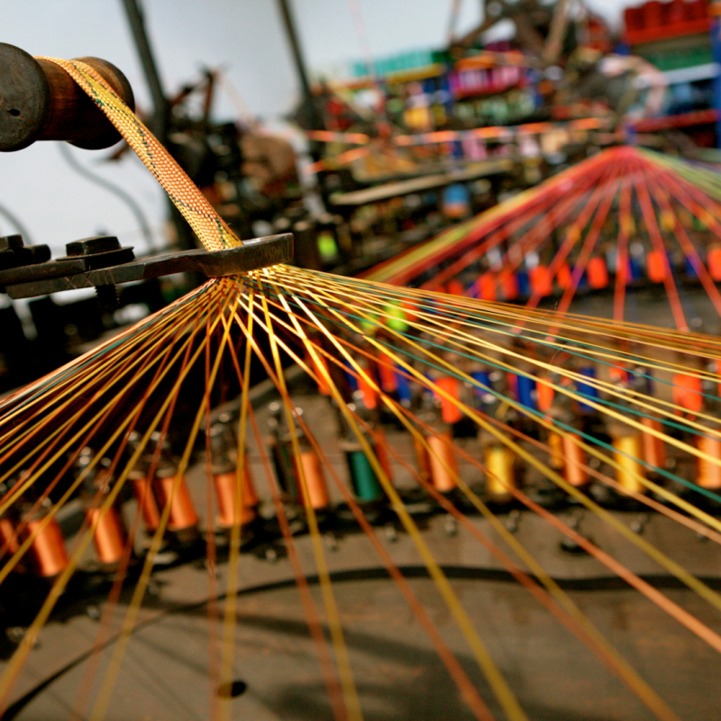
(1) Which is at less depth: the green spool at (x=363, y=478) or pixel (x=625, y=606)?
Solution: pixel (x=625, y=606)
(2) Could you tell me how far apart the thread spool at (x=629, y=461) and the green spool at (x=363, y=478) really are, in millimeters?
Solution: roughly 295 millimetres
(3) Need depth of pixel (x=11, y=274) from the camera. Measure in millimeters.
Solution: roughly 748 millimetres
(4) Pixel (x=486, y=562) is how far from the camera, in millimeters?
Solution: roughly 1019 millimetres
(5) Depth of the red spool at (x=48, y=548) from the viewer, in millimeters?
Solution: roughly 1033 millimetres
